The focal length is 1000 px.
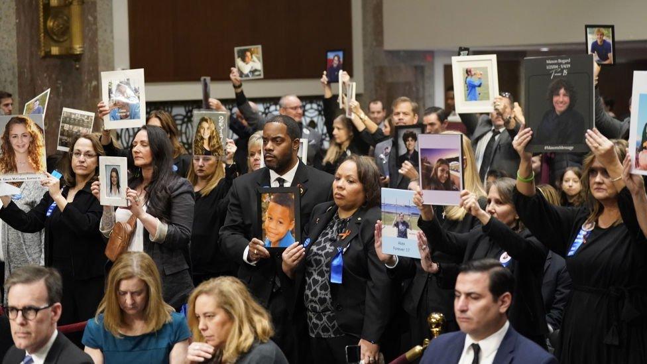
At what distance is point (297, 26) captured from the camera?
12.8 metres

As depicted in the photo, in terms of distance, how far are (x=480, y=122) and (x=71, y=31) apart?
14.8ft

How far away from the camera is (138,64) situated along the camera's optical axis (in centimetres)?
1131

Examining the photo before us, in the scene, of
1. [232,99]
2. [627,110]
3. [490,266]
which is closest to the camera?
[490,266]

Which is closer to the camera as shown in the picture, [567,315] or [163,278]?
[567,315]

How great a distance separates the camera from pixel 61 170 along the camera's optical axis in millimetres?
6691

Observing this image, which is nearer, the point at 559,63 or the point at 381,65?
the point at 559,63

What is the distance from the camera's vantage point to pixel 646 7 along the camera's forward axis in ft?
34.7

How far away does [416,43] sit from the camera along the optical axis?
13031mm

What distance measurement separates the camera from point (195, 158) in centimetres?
692

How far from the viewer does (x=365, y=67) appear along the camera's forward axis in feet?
44.1

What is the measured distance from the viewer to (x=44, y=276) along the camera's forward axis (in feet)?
14.2

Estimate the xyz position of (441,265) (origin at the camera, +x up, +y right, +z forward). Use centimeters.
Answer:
(-44, 62, 525)

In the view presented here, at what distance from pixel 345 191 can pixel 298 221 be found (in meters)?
0.30

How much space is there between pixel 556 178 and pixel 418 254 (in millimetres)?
3852

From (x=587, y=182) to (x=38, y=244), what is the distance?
3974mm

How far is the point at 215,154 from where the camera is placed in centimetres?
695

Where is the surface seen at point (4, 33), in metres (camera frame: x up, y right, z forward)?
(1.53, -3.30, 10.28)

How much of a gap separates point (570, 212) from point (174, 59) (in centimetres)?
751

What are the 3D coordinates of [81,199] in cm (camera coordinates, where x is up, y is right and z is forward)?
(-12, -156, 640)

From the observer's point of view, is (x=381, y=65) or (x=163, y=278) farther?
(x=381, y=65)

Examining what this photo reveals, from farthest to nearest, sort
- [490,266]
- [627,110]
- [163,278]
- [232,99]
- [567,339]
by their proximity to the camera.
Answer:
[627,110]
[232,99]
[163,278]
[567,339]
[490,266]

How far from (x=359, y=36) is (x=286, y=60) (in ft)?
4.13
